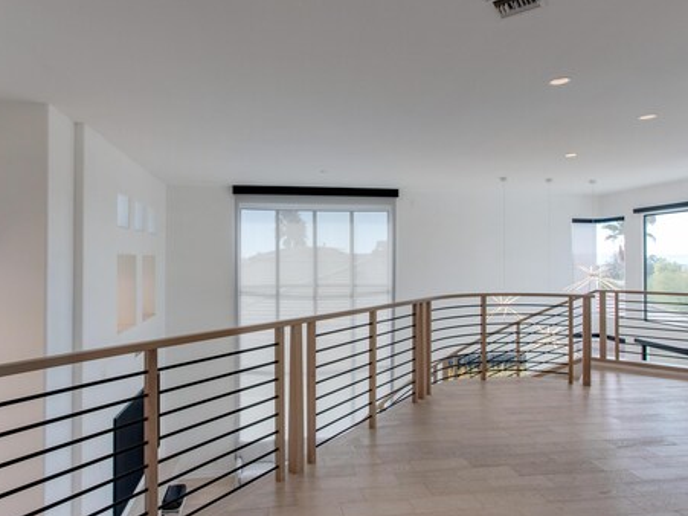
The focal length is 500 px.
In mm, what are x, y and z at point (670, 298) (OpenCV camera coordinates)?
(4964, 609, 7864)

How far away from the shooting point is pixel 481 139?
16.8 feet

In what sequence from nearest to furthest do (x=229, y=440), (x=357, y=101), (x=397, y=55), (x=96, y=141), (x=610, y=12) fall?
(x=610, y=12) → (x=397, y=55) → (x=357, y=101) → (x=96, y=141) → (x=229, y=440)

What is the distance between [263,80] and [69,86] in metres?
1.39

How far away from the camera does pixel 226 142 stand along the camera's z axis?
5109 millimetres

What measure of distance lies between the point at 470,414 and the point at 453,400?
392 mm

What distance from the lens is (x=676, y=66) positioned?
325 cm

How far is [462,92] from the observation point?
3.63 metres

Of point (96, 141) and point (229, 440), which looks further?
point (229, 440)

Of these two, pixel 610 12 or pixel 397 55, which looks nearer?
pixel 610 12

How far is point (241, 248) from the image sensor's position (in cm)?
821

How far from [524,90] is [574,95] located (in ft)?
1.40

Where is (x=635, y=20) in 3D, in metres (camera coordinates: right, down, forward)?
(1.49, -1.22, 2.61)

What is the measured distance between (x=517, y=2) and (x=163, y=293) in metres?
6.74

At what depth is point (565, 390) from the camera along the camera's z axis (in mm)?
5011

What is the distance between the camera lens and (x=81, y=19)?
2.46 m

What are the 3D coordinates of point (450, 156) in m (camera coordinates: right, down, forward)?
(1.26, -1.21, 5.95)

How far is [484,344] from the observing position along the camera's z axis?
520cm

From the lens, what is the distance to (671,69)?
3.30m

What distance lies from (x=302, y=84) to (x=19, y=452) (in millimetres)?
3389

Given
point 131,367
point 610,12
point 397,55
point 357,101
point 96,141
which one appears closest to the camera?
point 610,12

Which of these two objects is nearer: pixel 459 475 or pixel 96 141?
pixel 459 475

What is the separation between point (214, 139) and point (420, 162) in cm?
261
